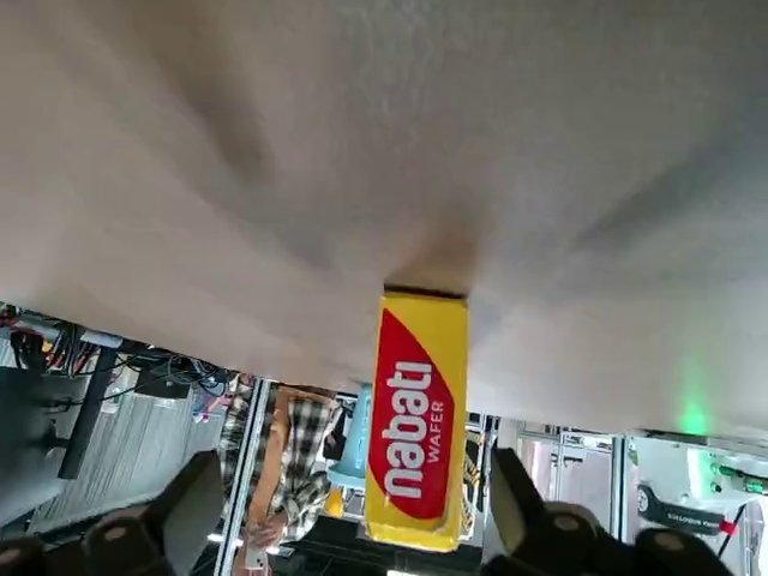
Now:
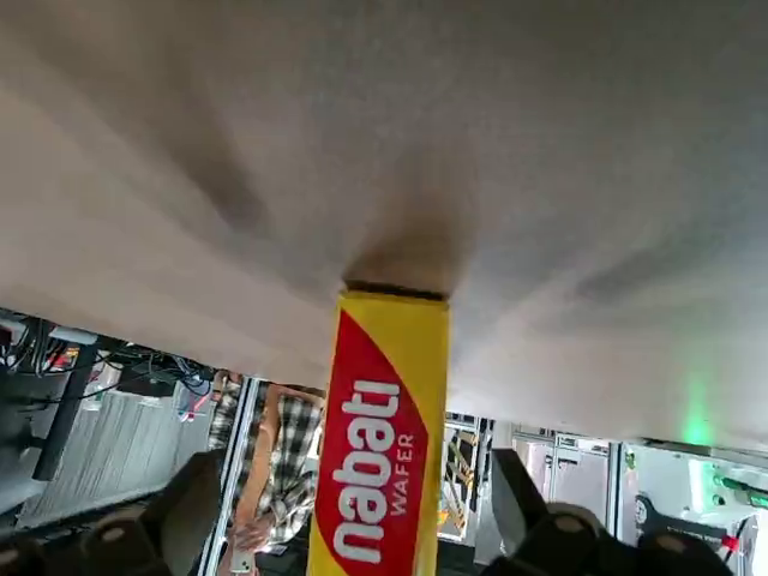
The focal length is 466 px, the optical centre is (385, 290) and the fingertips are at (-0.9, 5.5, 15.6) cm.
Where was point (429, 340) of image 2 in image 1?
[453, 329]
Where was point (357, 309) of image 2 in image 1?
[395, 306]
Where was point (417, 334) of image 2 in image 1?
[443, 325]
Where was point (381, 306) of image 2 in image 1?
[414, 303]
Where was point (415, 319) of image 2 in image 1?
[442, 314]
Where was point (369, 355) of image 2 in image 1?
[406, 342]
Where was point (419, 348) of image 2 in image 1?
[446, 335]
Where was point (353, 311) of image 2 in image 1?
[392, 308]
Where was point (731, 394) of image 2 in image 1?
[726, 378]
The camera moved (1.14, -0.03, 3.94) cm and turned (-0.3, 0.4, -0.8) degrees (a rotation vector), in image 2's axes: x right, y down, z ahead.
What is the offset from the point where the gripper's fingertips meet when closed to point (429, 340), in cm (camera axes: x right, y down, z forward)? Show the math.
Match in image 1: (453, 329)
Lens distortion: small
Corrected for the turn = (453, 329) rotated by (0.3, -0.4, 0.8) degrees = (449, 327)
Parallax in x = 449 - 429 = 20 px
Pixels from centre = 449 - 385 = 64 px
Depth = (focal length × move right - pixels from centre × move ahead) / parallax = (466 × 1.14 - 64 × 3.94) / 20 = (531.24 - 252.16) / 20 = 279.08 / 20 = 14.0 cm
Right of the camera = (x - centre x) × depth / focal length = (429 - 385) × 14.0 / 466 = 1.3 cm
Down from the camera = (y - centre y) × depth / focal length = (340 - 290) × 14.0 / 466 = 1.5 cm
From the fingertips = (right, down, depth) - fingertips = (1.3, 1.5, 14.0) - (-0.9, 5.5, 15.6) = (2.2, -4.0, -1.6) cm
Between the fingers? no
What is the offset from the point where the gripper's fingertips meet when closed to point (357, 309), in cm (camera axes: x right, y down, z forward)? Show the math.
Match in image 1: (395, 306)
Lens distortion: small
Corrected for the turn = (395, 306) rotated by (0.3, -0.4, 0.8) degrees = (392, 304)
Parallax in x = 392 - 357 = 35 px
Pixels from centre = 392 - 385 = 7 px
Depth = (focal length × move right - pixels from centre × move ahead) / parallax = (466 × 1.14 - 7 × 3.94) / 35 = (531.24 - 27.58) / 35 = 503.66 / 35 = 14.4 cm
Right of the camera = (x - centre x) × depth / focal length = (357 - 385) × 14.4 / 466 = -0.9 cm
Down from the camera = (y - centre y) × depth / focal length = (309 - 290) × 14.4 / 466 = 0.6 cm
From the fingertips = (right, down, depth) - fingertips = (-0.9, 0.6, 14.4) - (-0.9, 5.5, 15.6) = (0.0, -4.9, -1.2) cm
Between the fingers? no
